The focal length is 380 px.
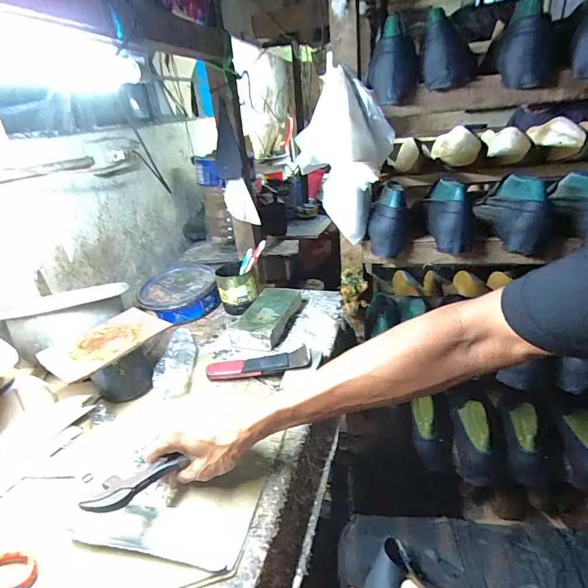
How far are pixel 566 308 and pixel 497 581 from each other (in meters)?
0.298

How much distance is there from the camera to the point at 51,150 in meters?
0.871

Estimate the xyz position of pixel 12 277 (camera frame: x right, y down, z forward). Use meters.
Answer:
(-0.587, -0.033, 0.780)

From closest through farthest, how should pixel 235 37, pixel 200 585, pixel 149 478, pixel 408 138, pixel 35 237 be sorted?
pixel 200 585
pixel 149 478
pixel 35 237
pixel 408 138
pixel 235 37

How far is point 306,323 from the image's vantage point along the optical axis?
77.8 cm

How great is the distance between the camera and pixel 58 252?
0.869 meters

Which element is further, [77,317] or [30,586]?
[77,317]

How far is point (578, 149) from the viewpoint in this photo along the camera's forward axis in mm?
848

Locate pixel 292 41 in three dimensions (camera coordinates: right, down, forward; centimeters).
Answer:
(-0.6, -79.4, 121.8)

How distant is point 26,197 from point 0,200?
0.047 m

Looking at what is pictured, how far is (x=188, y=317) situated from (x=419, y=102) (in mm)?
601

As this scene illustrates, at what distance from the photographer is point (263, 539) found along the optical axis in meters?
0.399

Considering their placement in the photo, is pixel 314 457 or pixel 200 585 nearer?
pixel 200 585

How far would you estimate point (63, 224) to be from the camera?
875 millimetres

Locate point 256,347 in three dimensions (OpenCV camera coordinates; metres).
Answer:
(-0.070, 0.102, 0.712)

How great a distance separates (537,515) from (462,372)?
85.3 cm

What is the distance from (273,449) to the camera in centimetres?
49.9

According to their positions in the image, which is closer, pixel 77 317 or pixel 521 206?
pixel 521 206

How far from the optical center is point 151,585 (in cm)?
36.6

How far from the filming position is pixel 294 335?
0.746m

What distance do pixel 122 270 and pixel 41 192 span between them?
11.36 inches

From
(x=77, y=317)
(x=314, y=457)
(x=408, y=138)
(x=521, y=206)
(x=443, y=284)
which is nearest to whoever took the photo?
(x=314, y=457)

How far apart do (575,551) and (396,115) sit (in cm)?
61.3
